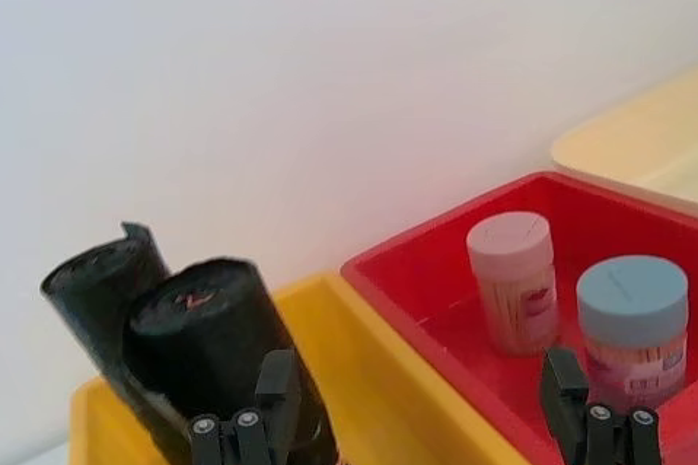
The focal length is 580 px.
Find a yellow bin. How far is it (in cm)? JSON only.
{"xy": [405, 427], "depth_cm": 35.6}
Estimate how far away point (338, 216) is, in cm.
44.6
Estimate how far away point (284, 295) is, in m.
0.399
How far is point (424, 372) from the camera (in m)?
0.297
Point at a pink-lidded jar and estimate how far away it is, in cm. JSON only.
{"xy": [509, 245], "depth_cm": 35.7}
